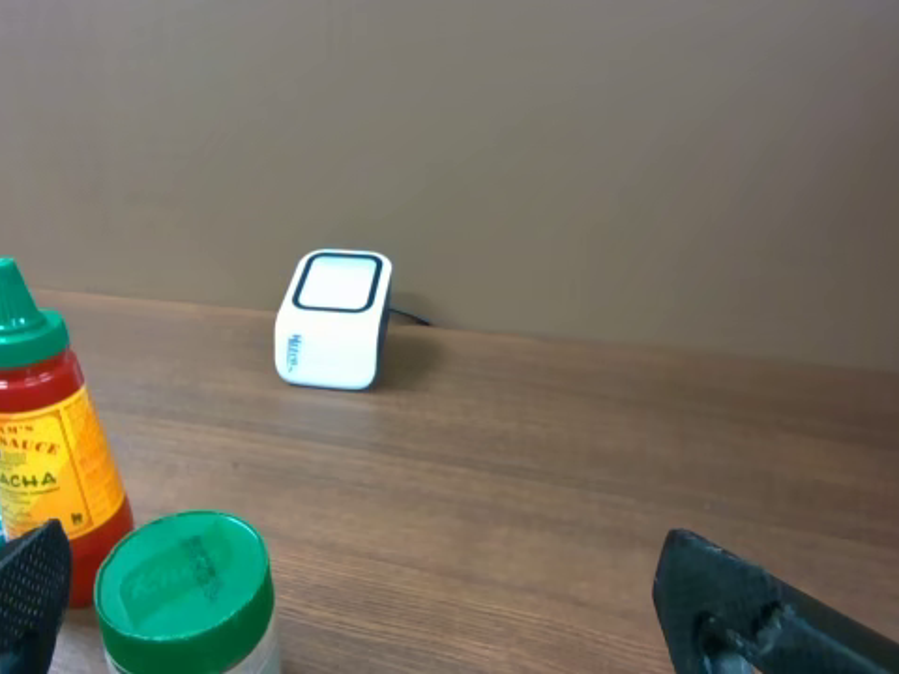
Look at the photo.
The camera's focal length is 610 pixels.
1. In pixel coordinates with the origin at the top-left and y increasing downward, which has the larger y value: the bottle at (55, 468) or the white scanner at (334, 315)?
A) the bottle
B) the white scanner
A)
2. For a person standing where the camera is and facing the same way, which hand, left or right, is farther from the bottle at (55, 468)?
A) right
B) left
A)
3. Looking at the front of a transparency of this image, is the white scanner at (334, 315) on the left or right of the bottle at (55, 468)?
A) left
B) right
B)
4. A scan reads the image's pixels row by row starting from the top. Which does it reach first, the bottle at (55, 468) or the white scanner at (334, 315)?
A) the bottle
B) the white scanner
B)
